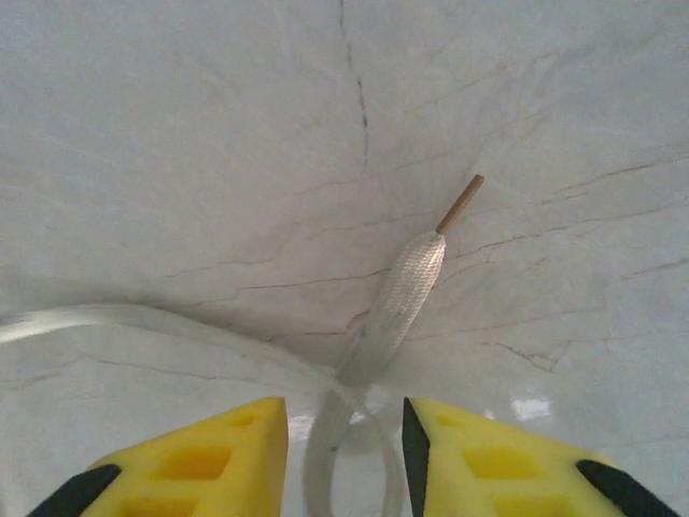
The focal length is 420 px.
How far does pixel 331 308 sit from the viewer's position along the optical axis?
124mm

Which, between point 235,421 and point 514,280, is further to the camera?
point 514,280

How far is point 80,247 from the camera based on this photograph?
5.28 inches

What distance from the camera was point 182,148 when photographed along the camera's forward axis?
0.122m

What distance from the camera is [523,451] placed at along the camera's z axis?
6.8cm

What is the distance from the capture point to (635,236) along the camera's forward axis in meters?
0.107

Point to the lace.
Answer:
(401, 296)

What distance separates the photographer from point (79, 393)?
14.5cm

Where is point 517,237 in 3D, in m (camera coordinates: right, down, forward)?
(0.047, -0.006, 0.112)

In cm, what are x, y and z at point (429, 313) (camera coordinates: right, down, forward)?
(2.5, 1.5, 12.0)

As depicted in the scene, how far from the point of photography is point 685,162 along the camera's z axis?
0.335 feet

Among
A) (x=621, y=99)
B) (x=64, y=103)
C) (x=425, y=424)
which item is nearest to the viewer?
(x=425, y=424)

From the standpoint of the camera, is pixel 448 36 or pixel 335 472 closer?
pixel 448 36

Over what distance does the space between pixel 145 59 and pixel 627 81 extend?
12.7cm

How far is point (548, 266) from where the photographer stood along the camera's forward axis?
0.368ft

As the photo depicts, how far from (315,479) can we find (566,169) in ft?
0.386

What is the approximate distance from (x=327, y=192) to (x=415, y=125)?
2.9 cm

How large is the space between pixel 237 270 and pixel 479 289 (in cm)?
7.0
